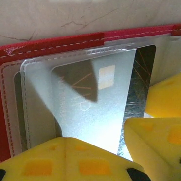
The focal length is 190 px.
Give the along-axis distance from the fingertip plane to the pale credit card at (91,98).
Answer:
about 0.009 m
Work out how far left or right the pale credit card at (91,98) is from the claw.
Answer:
0.012 m right
